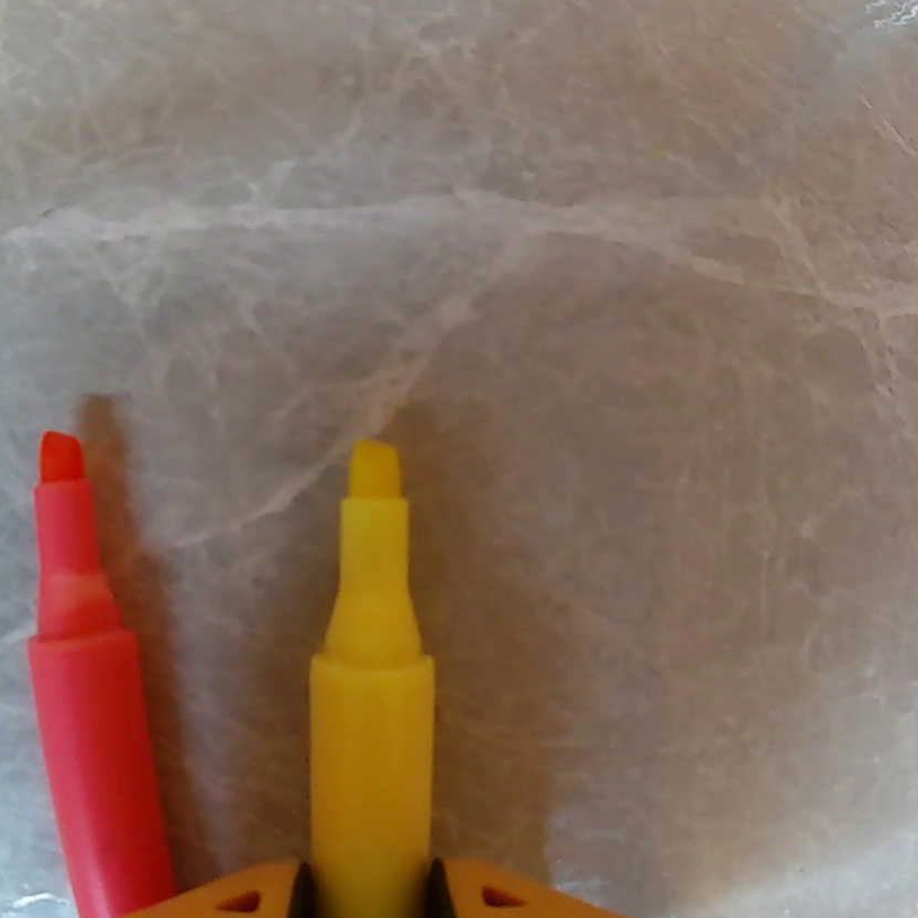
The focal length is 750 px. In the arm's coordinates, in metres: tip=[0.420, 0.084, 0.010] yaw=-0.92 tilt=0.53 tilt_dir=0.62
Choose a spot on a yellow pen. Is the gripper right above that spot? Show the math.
Yellow pen: at (373, 708)
Spot straight below the gripper: (367, 867)
Gap right in the picture: about 0.001 m
Gap up in the picture: about 0.026 m
Picture right, in the arm's axes = (cos(yaw), sin(yaw)) = (cos(-0.92), sin(-0.92)) = (0.606, -0.796)
Picture up, in the arm's axes = (-sin(yaw), cos(yaw)) = (0.796, 0.606)
Move = gap right * picture right + gap up * picture up = 0.001 * (0.606, -0.796) + 0.026 * (0.796, 0.606) = (0.021, 0.015) m
Goal = tip + move = (0.420, 0.084) + (0.021, 0.015) = (0.441, 0.099) m
Length of the move = sqrt(0.021^2 + 0.015^2) = 0.026 m
Lined up (within 0.02 m)? 0.026 >= 0.02, so no
